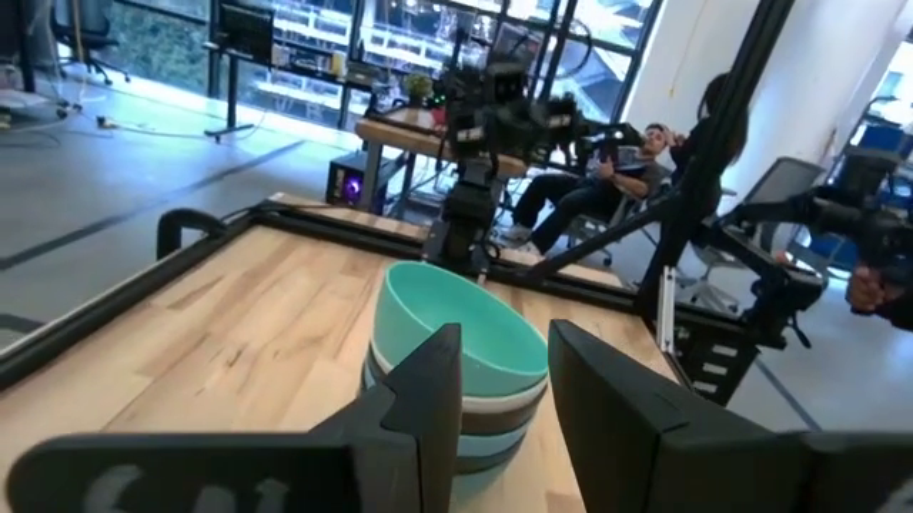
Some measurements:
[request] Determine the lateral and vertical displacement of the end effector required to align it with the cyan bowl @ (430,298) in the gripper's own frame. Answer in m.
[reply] It's 0.039 m to the left and 0.121 m down in the gripper's frame.
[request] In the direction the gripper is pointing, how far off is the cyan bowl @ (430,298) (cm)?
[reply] Looks like 28.8 cm.
